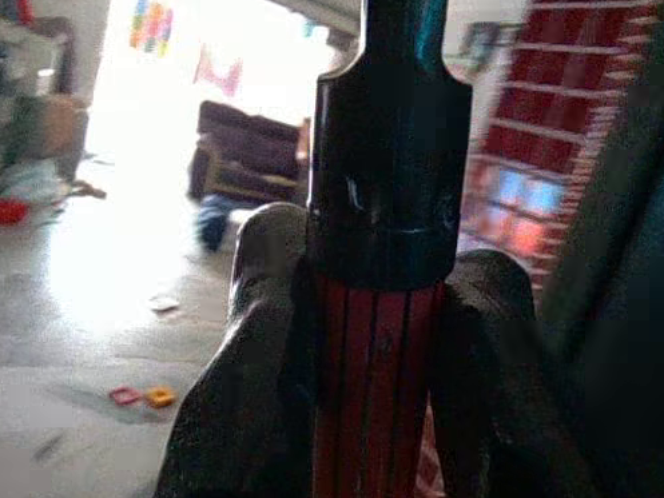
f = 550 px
Prompt: Please tell me the depth of point (525, 247) as seen from the camera. Use cm. Number only.
Response: 67.7

Prompt: Please tell me the depth of point (567, 187) as seen from the camera. Use cm. Number only.
Response: 64.4

Prompt: Please tell me the depth of point (536, 243) as seen from the camera. Use cm. Number only.
Response: 66.8

Prompt: Please tell me the depth of point (584, 232) as seen from the camera. Use cm. Number only.
Response: 66.0

Prompt: Please tell me the depth of point (648, 167) as seen from the camera. Use cm. Number only.
Response: 65.1

Prompt: Please tell me the depth of point (353, 98) as seen from the camera. Use cm. Number only.
Response: 7.0

Prompt: camera to point (532, 258) distance pls
Use cm. Number only.
Response: 66.8

Prompt: How far do you reckon point (536, 243) is from point (567, 187)? Use cm. Number only.
Response: 7.6

